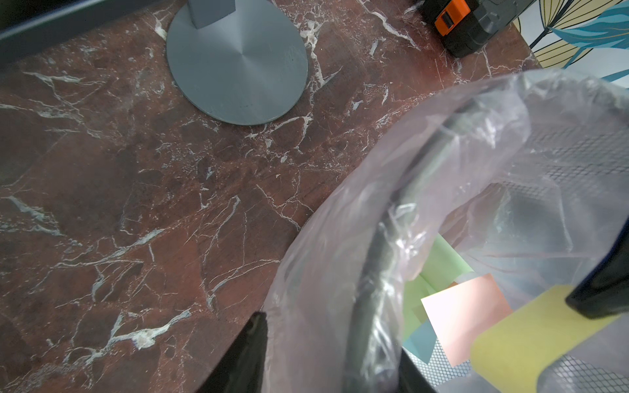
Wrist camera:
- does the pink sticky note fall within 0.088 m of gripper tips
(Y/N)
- N.
